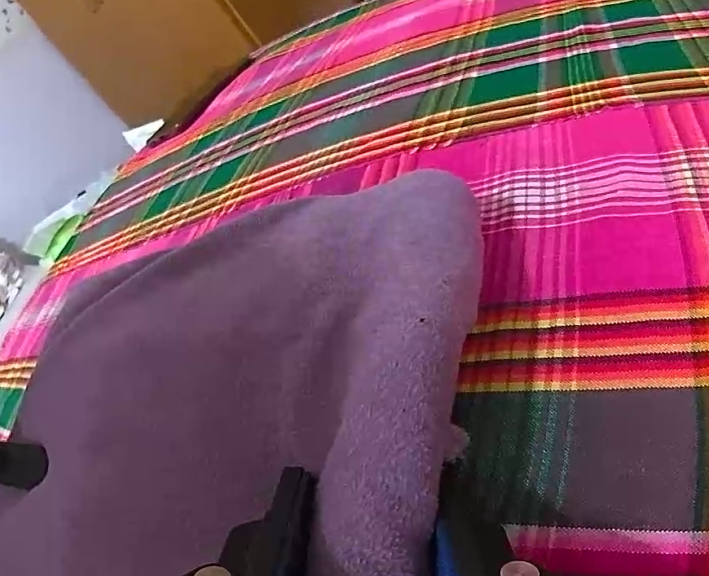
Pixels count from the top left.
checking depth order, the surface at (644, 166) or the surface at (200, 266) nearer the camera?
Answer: the surface at (644, 166)
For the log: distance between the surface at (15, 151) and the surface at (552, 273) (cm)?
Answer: 178 centimeters
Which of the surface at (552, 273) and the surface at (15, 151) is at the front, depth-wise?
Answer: the surface at (552, 273)
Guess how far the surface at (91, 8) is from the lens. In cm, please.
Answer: 117 centimeters
